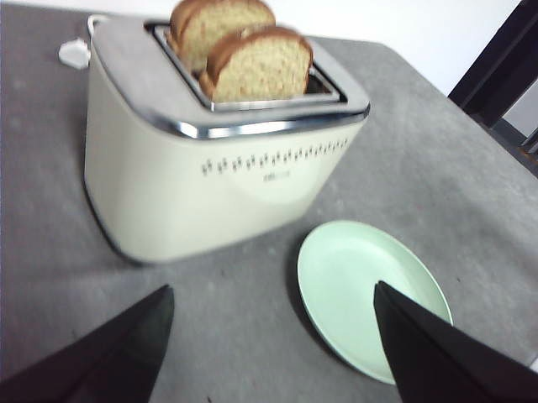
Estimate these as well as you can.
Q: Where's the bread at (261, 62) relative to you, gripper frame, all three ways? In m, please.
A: 0.013 left, 0.068 up, 0.228 forward
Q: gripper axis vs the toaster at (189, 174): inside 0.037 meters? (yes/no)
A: no
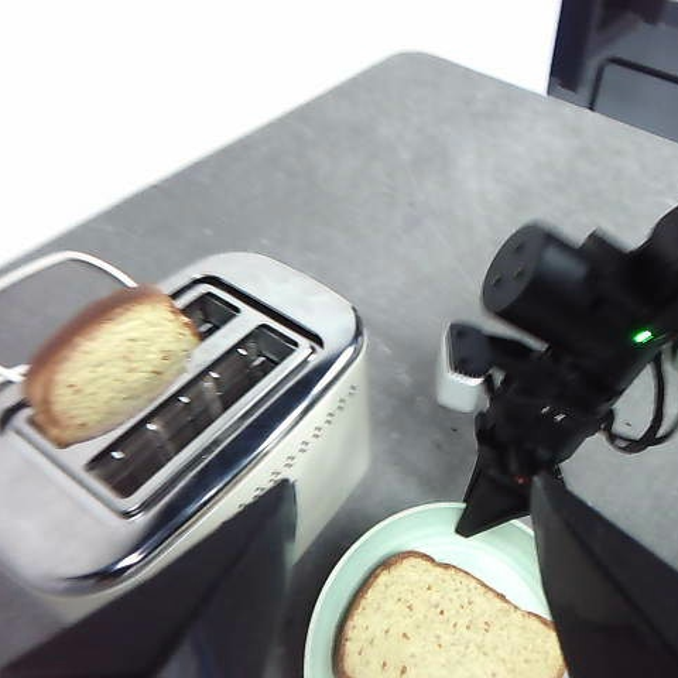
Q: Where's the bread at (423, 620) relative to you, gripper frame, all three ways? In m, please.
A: 0.004 right, 0.269 down, 0.246 forward
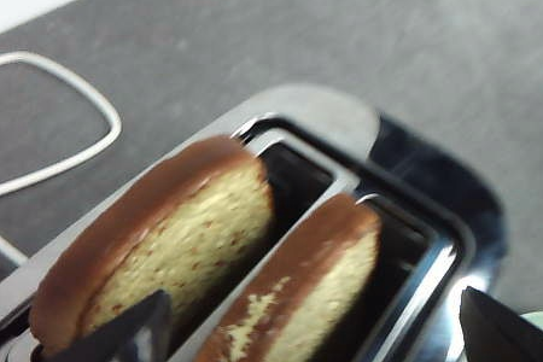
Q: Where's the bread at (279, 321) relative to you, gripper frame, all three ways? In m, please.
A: 0.012 left, 0.031 down, 0.036 forward
